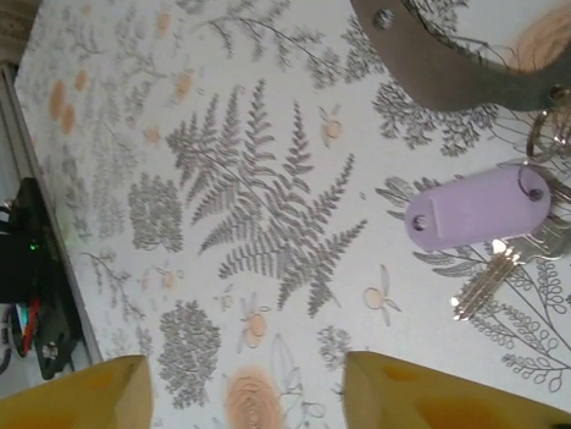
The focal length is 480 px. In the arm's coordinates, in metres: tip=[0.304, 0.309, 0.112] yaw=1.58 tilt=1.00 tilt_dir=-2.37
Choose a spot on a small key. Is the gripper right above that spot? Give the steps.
Small key: at (559, 236)
Spot straight below the gripper: (460, 339)
Offset right in the image ≈ 0.034 m
Offset up in the image ≈ 0.031 m
Image right, in the arm's axes = (cos(yaw), sin(yaw)) = (cos(1.58), sin(1.58)) = (-0.009, 1.000)
Image up, in the arm's axes = (-sin(yaw), cos(yaw)) = (-1.000, -0.009)
Move = offset right × image right + offset up × image up = 0.034 × (-0.009, 1.000) + 0.031 × (-1.000, -0.009) = (-0.031, 0.034) m
Target = tip + move = (0.304, 0.309) + (-0.031, 0.034) = (0.273, 0.343) m
Length of the move = √((-0.031)² + 0.034²) = 0.046 m
Lined up (within 0.02 m)? 0.046 ≥ 0.02, so no
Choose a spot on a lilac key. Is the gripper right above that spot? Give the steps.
Lilac key: at (483, 207)
Spot straight below the gripper: (460, 339)
Offset right in the image ≈ 0.013 m
Offset up in the image ≈ 0.043 m
Image right, in the arm's axes = (cos(yaw), sin(yaw)) = (cos(1.58), sin(1.58)) = (-0.009, 1.000)
Image up, in the arm's axes = (-sin(yaw), cos(yaw)) = (-1.000, -0.009)
Move = offset right × image right + offset up × image up = 0.013 × (-0.009, 1.000) + 0.043 × (-1.000, -0.009) = (-0.043, 0.013) m
Target = tip + move = (0.304, 0.309) + (-0.043, 0.013) = (0.261, 0.322) m
Length of the move = √((-0.043)² + 0.013²) = 0.045 m
Lined up (within 0.02 m)? 0.045 ≥ 0.02, so no
